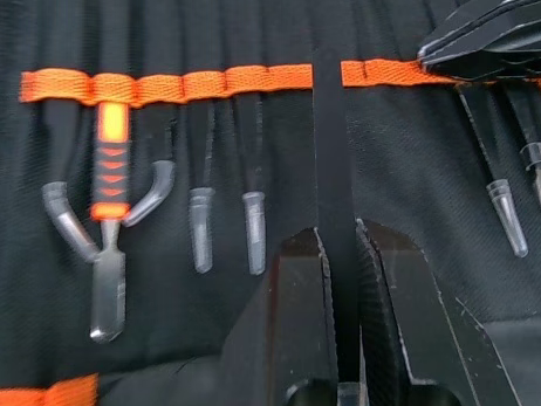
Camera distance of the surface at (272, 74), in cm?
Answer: 16.9 cm
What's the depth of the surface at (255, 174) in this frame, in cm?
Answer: 15.6 cm
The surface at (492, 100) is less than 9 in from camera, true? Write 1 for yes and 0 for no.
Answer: 1
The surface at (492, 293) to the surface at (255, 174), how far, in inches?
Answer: 3.4 in
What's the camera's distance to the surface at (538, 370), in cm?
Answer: 13.6 cm
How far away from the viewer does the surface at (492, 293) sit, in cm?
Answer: 14.6 cm
